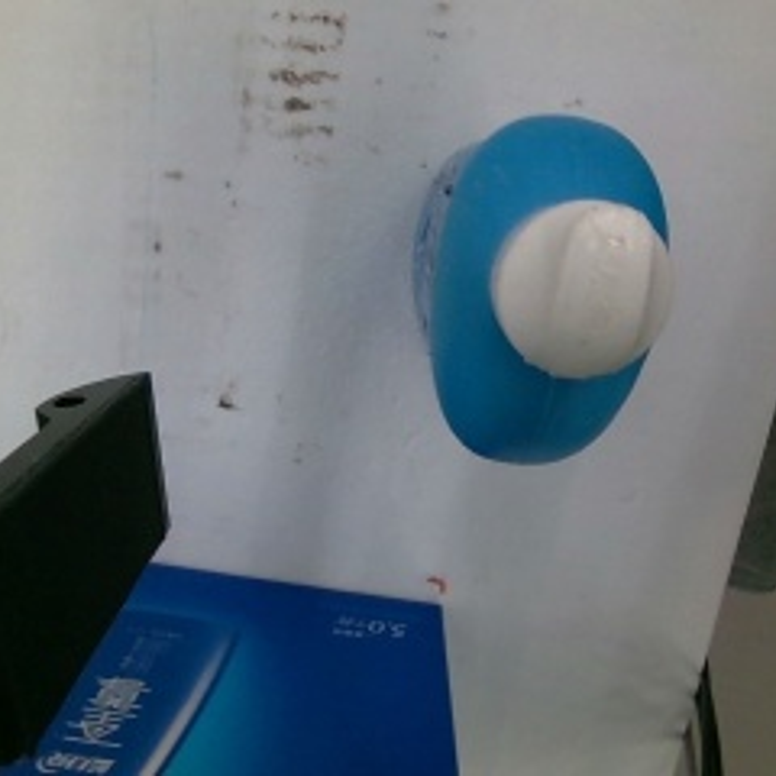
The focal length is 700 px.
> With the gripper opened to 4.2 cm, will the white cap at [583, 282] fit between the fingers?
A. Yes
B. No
A
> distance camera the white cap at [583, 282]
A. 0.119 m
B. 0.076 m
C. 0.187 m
A
